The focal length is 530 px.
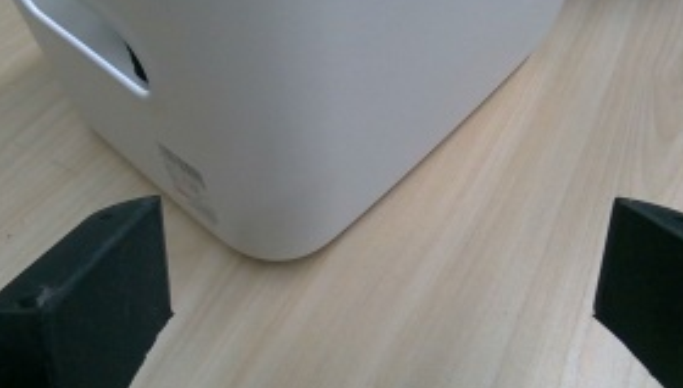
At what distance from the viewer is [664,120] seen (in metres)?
0.29

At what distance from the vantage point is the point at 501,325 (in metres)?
0.22

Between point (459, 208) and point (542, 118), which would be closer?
point (459, 208)

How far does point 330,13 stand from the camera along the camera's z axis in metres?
0.14

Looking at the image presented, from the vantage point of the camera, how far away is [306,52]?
14.2 centimetres

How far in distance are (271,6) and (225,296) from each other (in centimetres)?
13.5

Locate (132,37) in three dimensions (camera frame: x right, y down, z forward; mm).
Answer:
(-62, -46, 155)

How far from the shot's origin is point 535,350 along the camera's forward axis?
8.33 inches

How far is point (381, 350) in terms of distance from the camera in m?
0.21

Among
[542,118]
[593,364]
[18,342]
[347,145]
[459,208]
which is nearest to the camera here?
[18,342]

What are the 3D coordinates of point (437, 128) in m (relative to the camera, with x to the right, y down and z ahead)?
(0.045, -0.031, 0.251)

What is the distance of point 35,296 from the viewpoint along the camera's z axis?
0.210 feet

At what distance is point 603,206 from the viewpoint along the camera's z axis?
0.26 m

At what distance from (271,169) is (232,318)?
0.249 feet

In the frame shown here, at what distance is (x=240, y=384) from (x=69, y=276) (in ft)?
0.48

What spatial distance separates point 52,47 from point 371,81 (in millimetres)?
141

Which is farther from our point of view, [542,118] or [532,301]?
[542,118]

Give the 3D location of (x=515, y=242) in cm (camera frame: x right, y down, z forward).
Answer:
(7.9, 2.2, 24.2)

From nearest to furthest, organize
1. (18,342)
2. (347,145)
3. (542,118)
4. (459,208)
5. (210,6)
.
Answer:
(18,342), (210,6), (347,145), (459,208), (542,118)

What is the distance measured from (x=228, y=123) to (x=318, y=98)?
29 millimetres

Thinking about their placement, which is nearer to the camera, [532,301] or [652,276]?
[652,276]

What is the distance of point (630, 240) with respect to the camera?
9.2 cm
